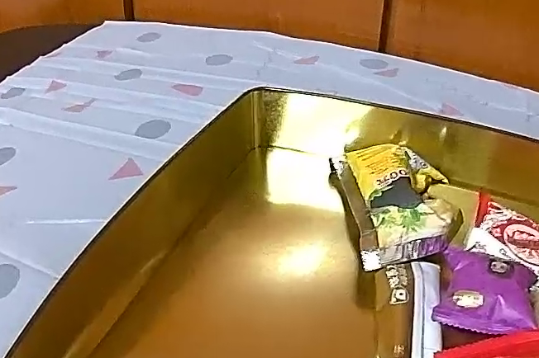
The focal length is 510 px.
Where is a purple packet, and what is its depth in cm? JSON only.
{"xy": [487, 299], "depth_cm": 24.6}
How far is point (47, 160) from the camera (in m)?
0.366
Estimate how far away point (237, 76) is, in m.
0.480
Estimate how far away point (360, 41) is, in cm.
57.6
